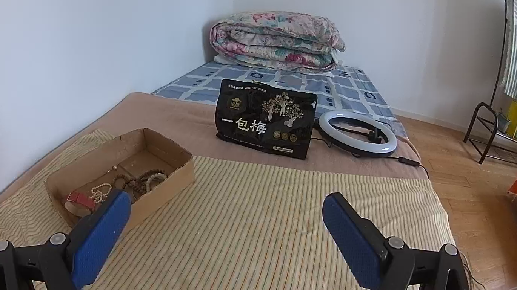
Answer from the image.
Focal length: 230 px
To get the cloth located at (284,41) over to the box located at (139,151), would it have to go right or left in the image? Left
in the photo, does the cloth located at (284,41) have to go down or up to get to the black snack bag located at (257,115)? Down
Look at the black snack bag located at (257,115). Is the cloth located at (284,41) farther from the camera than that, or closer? Farther
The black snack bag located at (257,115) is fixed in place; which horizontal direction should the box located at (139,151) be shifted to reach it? Right
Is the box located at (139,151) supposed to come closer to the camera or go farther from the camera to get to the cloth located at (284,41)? Farther
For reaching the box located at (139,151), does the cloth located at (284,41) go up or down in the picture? Down
